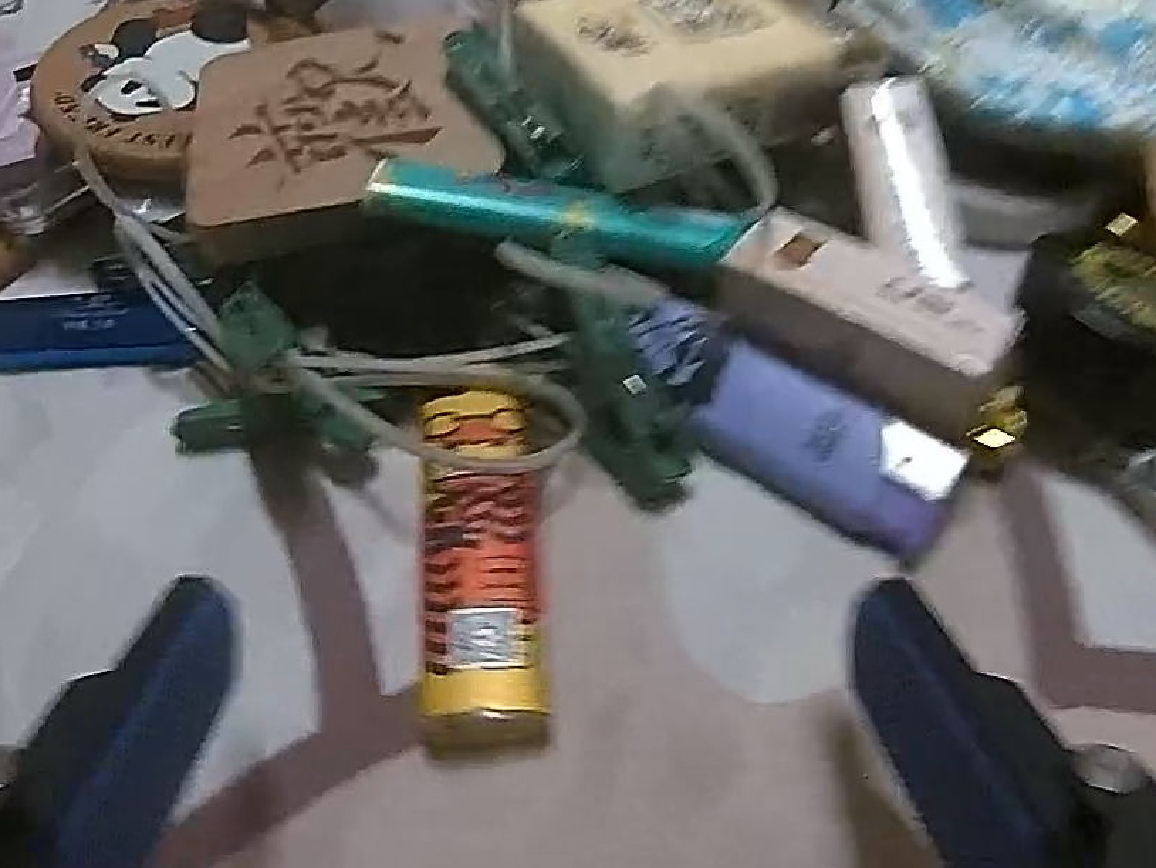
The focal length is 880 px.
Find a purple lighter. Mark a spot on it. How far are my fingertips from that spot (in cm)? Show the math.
Where the fingertips would meet: at (555, 594), depth ≈ 12.9 cm
Purple lighter: at (858, 468), depth ≈ 14.8 cm
Ahead = object depth − fingertip depth = 14.8 − 12.9 = 1.9 cm
Right of the fingertips ≈ 5.4 cm
Down from the fingertips ≈ -1.6 cm
Straight-line distance = √(ahead² + right² + down²) = √(1.9² + 5.4² + (-1.6)²) = 5.9 cm
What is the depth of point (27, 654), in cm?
15.0
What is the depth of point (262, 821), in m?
0.125
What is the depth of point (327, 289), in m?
0.190
